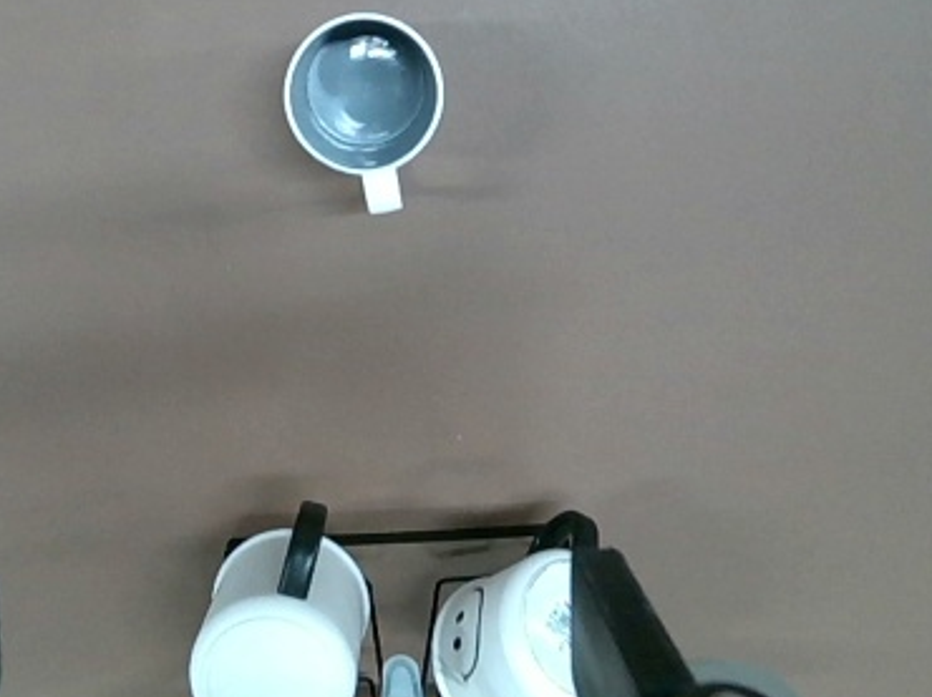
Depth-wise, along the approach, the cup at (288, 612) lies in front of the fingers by 32.0 cm.
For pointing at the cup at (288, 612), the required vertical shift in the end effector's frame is down.
